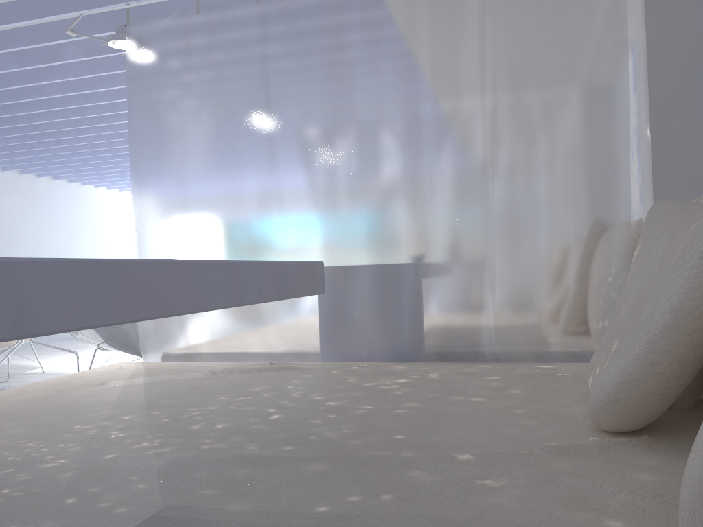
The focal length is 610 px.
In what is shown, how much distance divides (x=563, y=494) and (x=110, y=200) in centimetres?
1200

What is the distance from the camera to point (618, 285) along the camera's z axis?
2092 millimetres

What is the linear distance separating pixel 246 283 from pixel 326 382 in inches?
38.2

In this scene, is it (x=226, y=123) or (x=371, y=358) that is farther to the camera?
(x=226, y=123)

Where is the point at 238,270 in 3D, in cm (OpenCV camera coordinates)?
(-16, 1, 86)

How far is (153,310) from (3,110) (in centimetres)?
670

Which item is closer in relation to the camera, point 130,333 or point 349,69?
point 349,69

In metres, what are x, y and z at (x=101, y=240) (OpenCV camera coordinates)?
(-4.67, -0.43, 11.40)

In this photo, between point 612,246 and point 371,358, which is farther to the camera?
point 371,358

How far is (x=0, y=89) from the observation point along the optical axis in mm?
5383

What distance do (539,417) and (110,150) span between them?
322 inches

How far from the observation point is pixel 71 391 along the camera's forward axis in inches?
70.2

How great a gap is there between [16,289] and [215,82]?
2.21 meters

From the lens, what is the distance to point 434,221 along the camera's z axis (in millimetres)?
2266

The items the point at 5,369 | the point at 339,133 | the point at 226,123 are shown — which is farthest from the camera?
the point at 5,369

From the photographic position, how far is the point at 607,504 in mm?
794

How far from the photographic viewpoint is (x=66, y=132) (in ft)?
23.9

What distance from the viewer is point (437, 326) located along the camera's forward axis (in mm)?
2279

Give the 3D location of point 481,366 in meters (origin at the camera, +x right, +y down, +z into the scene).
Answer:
(0.42, 0.33, 1.98)

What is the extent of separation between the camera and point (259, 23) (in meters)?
2.45

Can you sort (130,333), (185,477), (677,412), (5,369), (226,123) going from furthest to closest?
(5,369), (130,333), (226,123), (677,412), (185,477)

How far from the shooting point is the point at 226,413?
142cm

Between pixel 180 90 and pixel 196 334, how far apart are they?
3.38ft
